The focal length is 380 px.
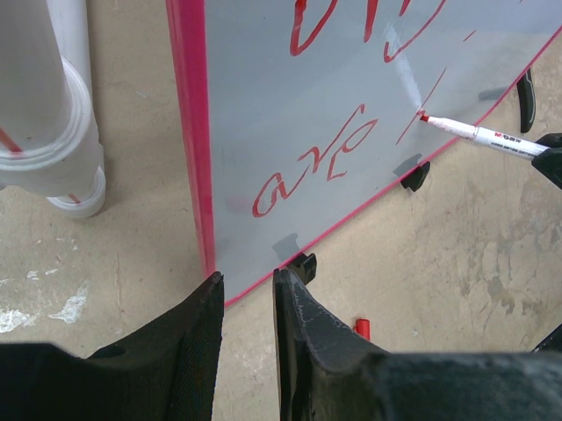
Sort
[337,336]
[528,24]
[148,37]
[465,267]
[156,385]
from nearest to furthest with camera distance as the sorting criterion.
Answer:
[156,385]
[337,336]
[528,24]
[148,37]
[465,267]

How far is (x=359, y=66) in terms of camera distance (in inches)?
4.92

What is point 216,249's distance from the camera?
0.552 feet

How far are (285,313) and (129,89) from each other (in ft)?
0.806

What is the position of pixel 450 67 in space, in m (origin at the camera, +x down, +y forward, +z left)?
(-0.072, 0.190, -0.085)

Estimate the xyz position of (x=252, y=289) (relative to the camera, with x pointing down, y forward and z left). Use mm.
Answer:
(63, 297, 23)

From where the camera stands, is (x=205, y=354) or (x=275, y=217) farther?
(x=275, y=217)

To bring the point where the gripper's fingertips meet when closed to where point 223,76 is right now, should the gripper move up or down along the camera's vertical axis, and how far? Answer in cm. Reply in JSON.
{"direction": "up", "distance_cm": 5.7}

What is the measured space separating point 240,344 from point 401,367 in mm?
275

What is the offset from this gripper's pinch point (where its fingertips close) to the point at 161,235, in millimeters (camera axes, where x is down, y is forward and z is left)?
(-7, 128, 78)

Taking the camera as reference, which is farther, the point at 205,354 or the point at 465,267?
the point at 465,267

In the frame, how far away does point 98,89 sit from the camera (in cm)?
27.2

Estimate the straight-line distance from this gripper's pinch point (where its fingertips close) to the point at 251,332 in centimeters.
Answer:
16.4

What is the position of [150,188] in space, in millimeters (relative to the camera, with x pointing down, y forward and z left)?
(-17, 277, 97)

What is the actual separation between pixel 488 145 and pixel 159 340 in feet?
0.729

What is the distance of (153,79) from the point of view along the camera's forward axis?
0.948 feet

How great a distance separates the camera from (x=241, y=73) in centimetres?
9.0

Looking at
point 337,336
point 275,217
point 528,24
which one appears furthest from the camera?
point 528,24

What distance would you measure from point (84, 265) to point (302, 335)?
0.220 m

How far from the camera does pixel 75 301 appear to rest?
0.248 m

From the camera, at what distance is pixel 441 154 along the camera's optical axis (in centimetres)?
40.3

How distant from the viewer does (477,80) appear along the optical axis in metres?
0.247

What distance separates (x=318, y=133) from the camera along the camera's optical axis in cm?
14.4

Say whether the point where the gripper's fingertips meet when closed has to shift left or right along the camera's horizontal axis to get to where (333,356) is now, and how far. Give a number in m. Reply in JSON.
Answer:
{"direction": "right", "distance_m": 0.020}

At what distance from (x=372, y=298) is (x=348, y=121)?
0.231m

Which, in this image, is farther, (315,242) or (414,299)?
(414,299)

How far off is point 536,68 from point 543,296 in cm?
29.3
